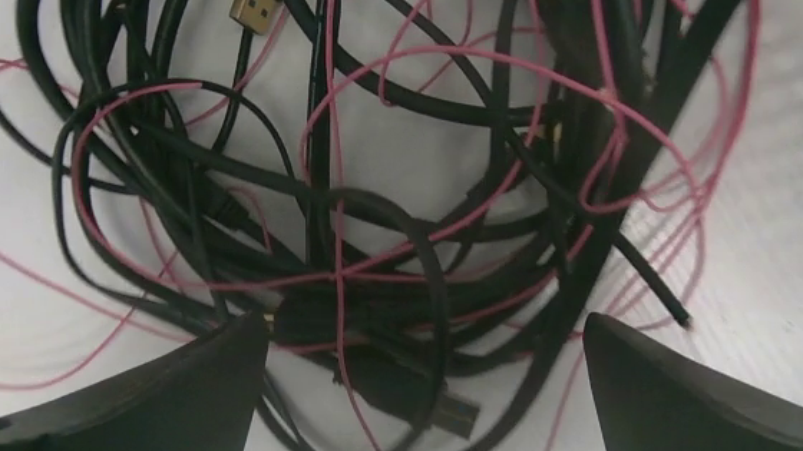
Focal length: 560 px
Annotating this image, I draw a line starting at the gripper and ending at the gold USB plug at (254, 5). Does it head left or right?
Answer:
left
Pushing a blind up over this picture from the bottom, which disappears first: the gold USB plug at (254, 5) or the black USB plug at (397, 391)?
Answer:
the black USB plug
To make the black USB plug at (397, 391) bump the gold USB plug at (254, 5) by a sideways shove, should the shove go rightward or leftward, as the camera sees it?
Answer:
leftward
